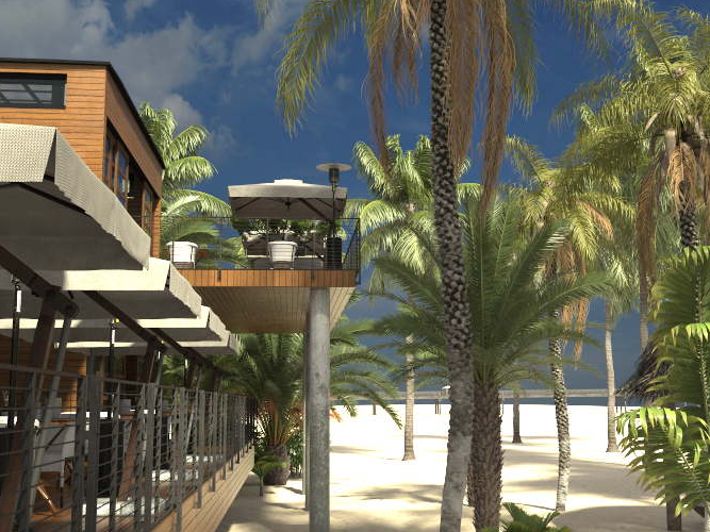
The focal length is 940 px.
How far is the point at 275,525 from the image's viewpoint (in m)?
20.6

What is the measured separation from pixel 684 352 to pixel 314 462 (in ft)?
35.5

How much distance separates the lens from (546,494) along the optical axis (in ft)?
91.6

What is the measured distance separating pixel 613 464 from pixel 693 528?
21438 millimetres

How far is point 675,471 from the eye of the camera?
817 cm

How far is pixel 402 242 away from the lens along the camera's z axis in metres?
50.1

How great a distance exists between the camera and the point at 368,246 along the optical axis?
150 feet

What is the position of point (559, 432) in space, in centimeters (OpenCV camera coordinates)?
(524, 427, 2397)

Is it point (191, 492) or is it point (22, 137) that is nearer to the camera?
point (22, 137)

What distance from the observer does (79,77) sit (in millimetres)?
17670

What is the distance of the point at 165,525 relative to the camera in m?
7.23

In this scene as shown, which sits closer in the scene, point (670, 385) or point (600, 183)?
point (670, 385)

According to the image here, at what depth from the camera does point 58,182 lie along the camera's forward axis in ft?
11.8

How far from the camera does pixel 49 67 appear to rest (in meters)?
17.6

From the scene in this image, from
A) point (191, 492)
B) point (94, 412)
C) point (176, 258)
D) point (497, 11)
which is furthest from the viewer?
point (176, 258)

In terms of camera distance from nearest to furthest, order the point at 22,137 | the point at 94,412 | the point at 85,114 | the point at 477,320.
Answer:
the point at 22,137
the point at 94,412
the point at 477,320
the point at 85,114

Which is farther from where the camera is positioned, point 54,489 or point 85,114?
point 85,114

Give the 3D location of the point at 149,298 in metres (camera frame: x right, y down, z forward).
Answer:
(-1.97, 0.31, 9.23)

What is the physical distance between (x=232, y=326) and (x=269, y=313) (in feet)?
12.8

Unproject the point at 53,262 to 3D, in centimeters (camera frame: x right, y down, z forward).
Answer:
(-183, -2, 588)

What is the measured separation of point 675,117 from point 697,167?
73.1 inches

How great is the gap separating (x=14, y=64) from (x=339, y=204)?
23.4 feet

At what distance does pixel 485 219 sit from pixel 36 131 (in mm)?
12375
